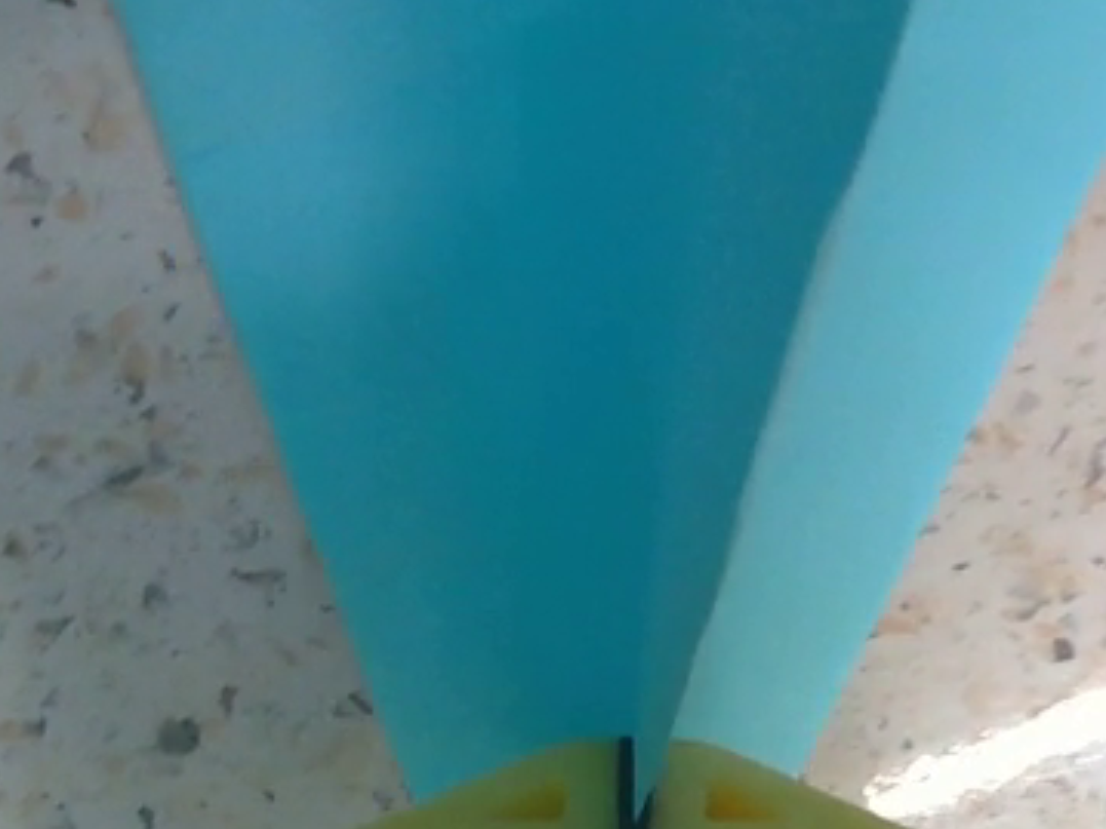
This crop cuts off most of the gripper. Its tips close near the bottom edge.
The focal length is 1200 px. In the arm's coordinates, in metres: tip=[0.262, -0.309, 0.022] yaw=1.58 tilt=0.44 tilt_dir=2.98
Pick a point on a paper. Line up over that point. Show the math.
Paper: at (642, 20)
Going straight down, the gripper lands at: (626, 754)
Offset right in the image: about 0.002 m
Offset up in the image: about 0.063 m
Image right, in the arm's axes = (cos(yaw), sin(yaw)) = (cos(1.58), sin(1.58)) = (-0.009, 1.000)
Image up, in the arm's axes = (-sin(yaw), cos(yaw)) = (-1.000, -0.009)
Move = offset right * image right + offset up * image up = 0.002 * (-0.009, 1.000) + 0.063 * (-1.000, -0.009) = (-0.063, 0.001) m
New position = tip + move = (0.262, -0.309) + (-0.063, 0.001) = (0.199, -0.308) m
Length of the move = sqrt((-0.063)^2 + 0.001^2) = 0.063 m
Lined up before moving (within 0.02 m)? 0.063 >= 0.02, so no
